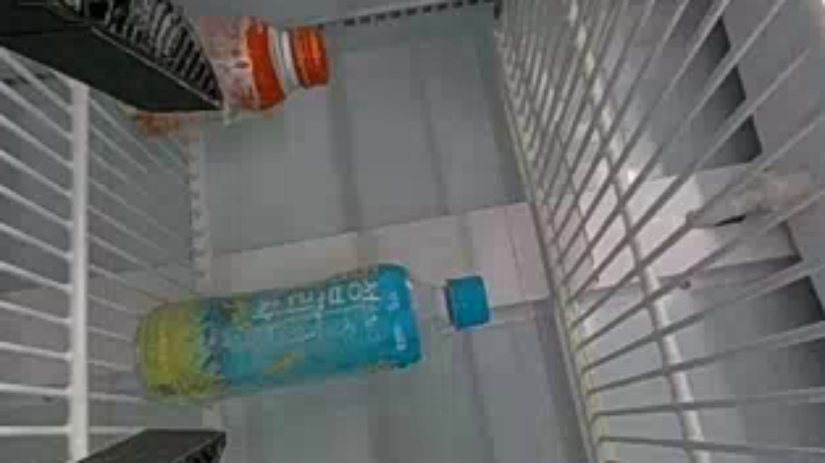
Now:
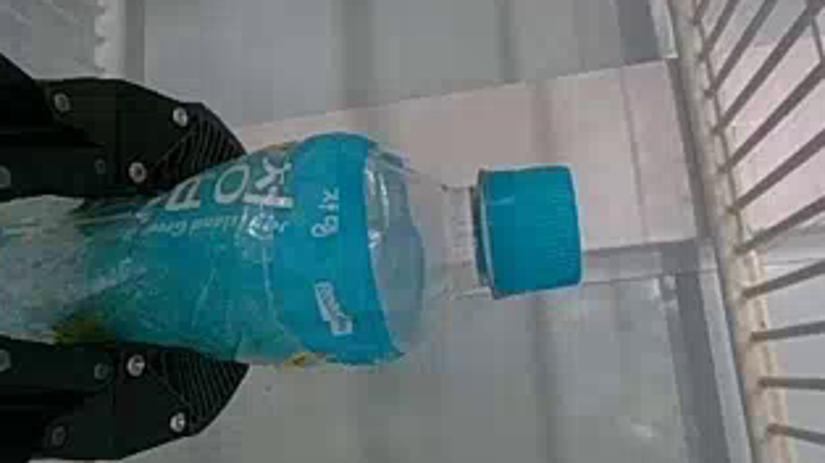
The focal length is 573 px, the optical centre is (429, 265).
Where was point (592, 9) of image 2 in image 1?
[486, 170]
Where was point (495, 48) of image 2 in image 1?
[433, 192]
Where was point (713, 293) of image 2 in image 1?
[562, 327]
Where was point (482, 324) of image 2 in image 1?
[437, 354]
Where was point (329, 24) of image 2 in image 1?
[330, 178]
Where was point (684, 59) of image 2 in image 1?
[536, 202]
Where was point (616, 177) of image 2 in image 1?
[506, 266]
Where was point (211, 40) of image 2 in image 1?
[254, 188]
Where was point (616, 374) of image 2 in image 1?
[514, 376]
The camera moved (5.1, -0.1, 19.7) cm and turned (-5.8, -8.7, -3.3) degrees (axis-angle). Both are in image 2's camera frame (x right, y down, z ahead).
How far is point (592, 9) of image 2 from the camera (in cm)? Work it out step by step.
In image 1: (486, 170)
Lens distortion: small
With the camera's turn undone = (486, 170) rotated by (5.8, 8.7, 3.3) degrees = (586, 112)
Parallax in y = 112 - 9 = 103 px
Pixels from centre = 112 - 265 = -153 px
Depth = (focal length * move down - pixels from centre * move ahead) / parallax = (573 * (-0.1) - (-153) * 19.7) / 103 = (-57.3 - (-3014.1)) / 103 = 2956.8 / 103 = 28.7 cm
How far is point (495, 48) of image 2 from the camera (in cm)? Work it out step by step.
In image 1: (433, 192)
Lens distortion: small
With the camera's turn undone = (433, 192) rotated by (5.8, 8.7, 3.3) degrees = (528, 134)
Parallax in y = 134 - 48 = 86 px
Pixels from centre = 134 - 265 = -131 px
Depth = (focal length * move down - pixels from centre * move ahead) / parallax = (573 * (-0.1) - (-131) * 19.7) / 86 = (-57.3 - (-2580.7)) / 86 = 2523.4 / 86 = 29.3 cm
